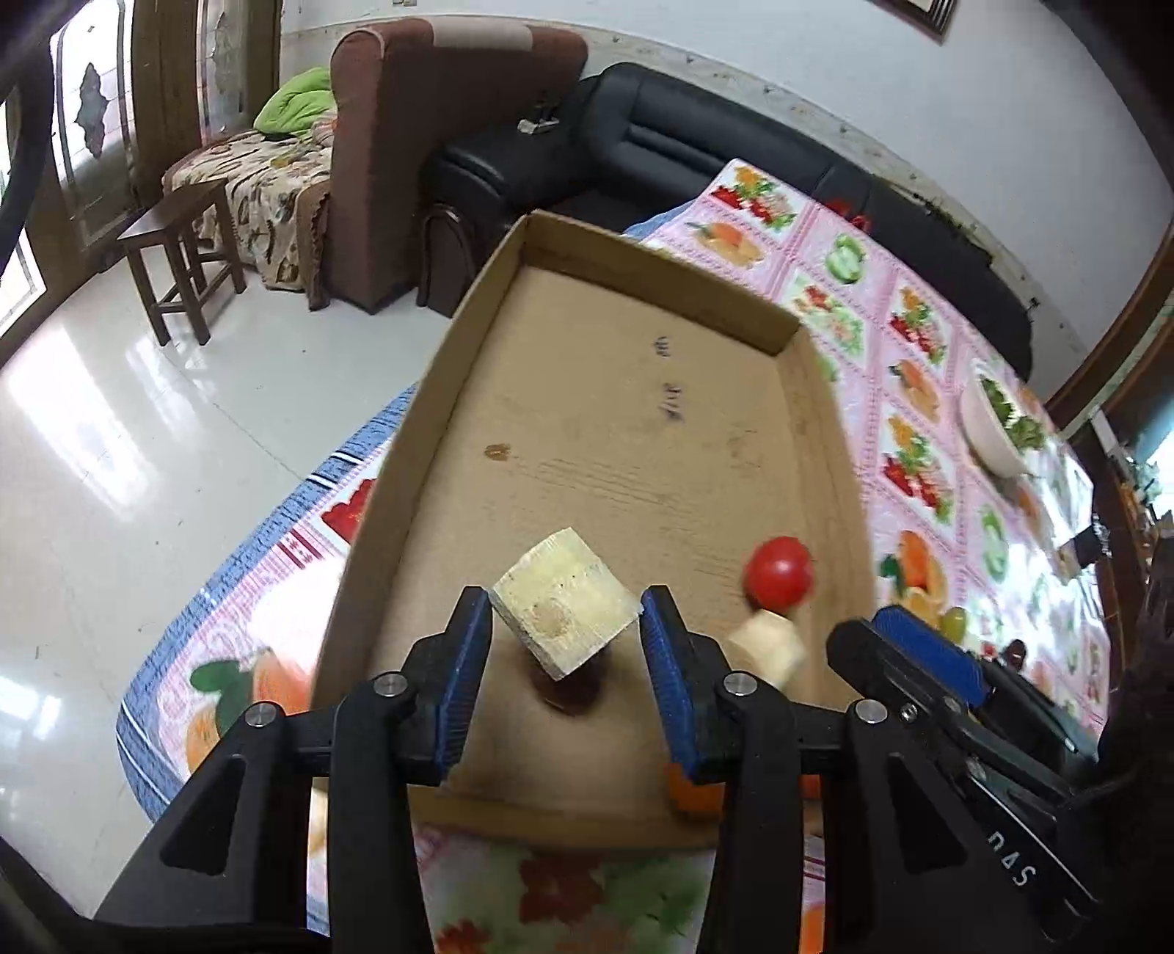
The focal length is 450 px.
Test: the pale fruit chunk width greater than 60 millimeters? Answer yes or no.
No
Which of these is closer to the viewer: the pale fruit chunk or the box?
pale fruit chunk
